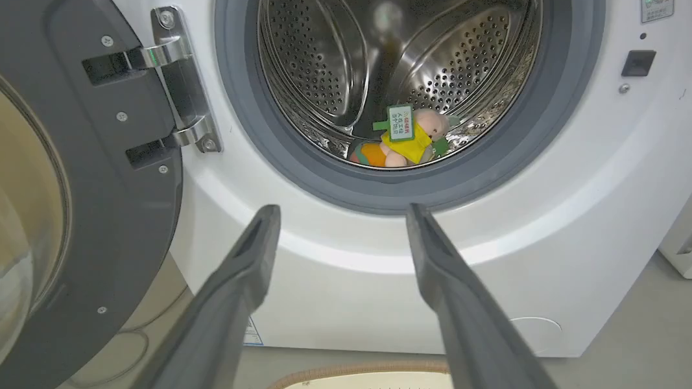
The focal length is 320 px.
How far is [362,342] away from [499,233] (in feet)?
0.948

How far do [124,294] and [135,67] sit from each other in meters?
0.219

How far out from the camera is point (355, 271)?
16.43 inches

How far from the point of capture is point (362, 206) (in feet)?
1.248

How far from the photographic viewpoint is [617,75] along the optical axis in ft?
0.884

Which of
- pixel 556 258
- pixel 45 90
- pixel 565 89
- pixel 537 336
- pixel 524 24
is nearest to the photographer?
pixel 45 90

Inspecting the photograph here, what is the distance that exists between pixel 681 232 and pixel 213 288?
89.3cm

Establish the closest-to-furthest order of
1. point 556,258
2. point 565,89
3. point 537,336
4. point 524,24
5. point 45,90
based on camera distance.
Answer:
point 45,90
point 565,89
point 556,258
point 537,336
point 524,24

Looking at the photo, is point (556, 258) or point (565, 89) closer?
point (565, 89)

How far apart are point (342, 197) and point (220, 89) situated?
0.172m

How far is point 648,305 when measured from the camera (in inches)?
23.09

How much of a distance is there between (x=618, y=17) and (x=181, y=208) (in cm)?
47.0

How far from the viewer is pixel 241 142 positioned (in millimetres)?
348

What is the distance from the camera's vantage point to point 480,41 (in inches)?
23.91

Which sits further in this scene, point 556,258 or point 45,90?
point 556,258

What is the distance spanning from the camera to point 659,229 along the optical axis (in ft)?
1.097

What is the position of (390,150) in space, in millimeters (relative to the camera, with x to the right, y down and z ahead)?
(67, -66, 483)

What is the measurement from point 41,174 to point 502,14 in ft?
2.290

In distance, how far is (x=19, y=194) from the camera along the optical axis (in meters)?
0.213

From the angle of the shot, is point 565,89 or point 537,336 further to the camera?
point 537,336

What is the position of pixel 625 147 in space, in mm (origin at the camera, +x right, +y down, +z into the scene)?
(275, -46, 301)

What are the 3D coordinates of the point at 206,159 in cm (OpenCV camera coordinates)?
(-15.8, -3.9, 35.8)

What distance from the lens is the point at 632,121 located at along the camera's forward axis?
290 mm
